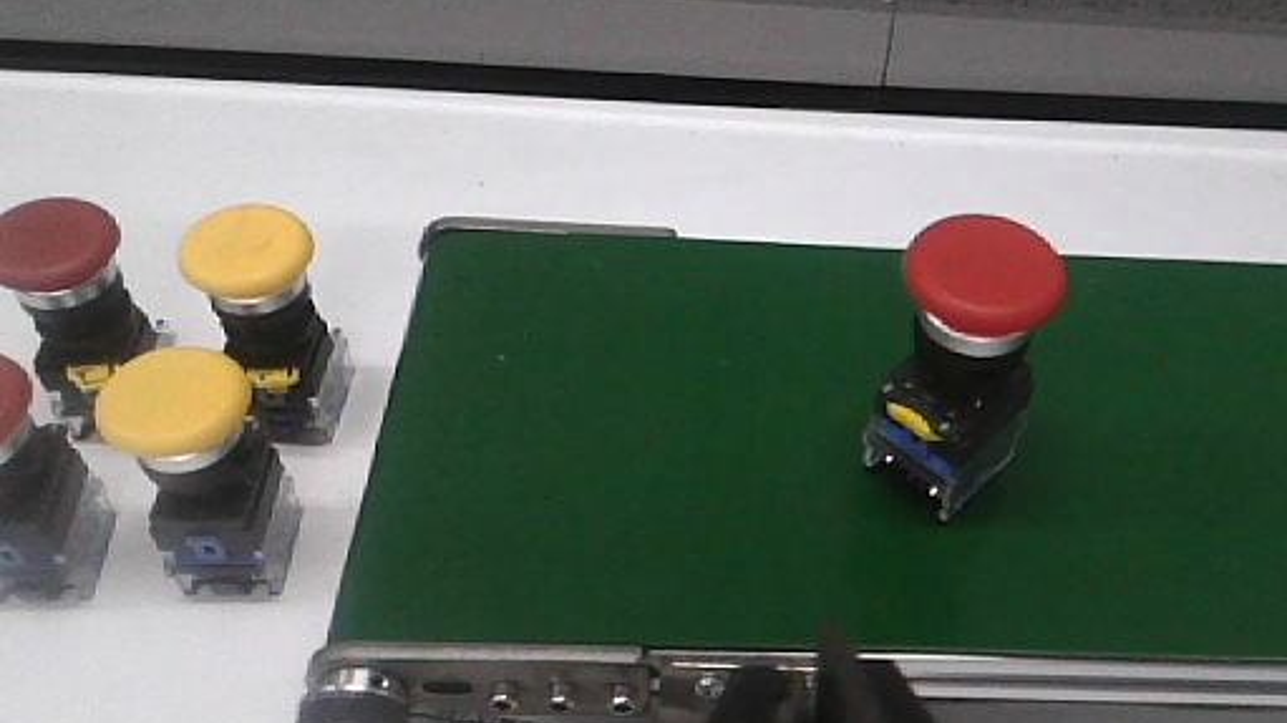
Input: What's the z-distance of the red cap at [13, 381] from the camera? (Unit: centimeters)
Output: 33.9 centimeters
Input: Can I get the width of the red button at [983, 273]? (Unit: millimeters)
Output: 40 millimeters
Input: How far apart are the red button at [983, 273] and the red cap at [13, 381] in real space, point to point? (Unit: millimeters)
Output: 261 millimeters
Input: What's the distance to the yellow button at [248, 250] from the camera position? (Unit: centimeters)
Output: 37.5 centimeters
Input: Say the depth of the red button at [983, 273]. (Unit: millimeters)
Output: 299 millimeters
